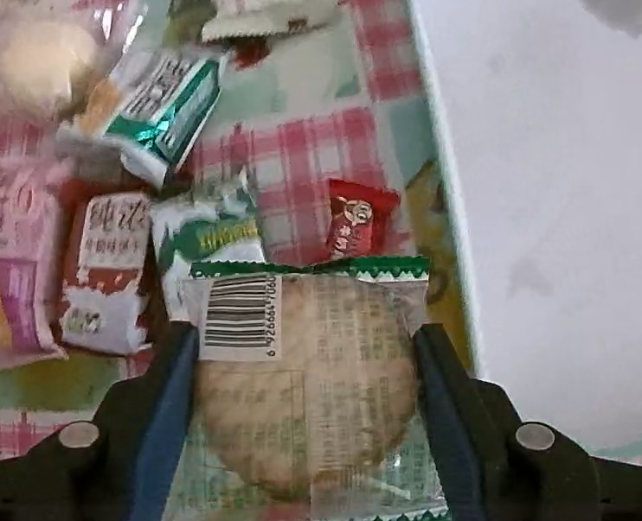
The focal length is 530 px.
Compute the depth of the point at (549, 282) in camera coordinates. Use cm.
roughly 19.1 cm
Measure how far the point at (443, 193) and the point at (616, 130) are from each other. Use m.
roughly 0.083 m
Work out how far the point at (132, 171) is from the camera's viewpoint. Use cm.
roughly 20.5 cm
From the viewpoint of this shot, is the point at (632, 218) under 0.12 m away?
no
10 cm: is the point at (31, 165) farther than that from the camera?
yes
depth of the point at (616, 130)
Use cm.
roughly 19.8 cm
